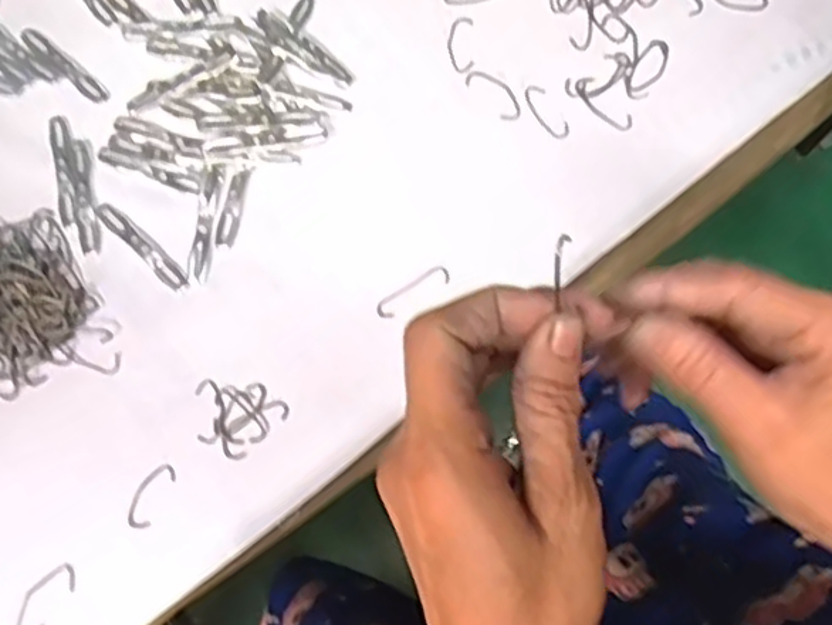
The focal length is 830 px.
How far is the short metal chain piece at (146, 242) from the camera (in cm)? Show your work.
Edge pixels: (100, 204), (184, 286)
True span ≈ 6.4 cm
Apparent span = √((184 − 100)² + (286 − 204)²) = 117 px
Distance = focal length × true span ÷ apparent span = 830 × 6.4 ÷ 117 = 45.4 cm
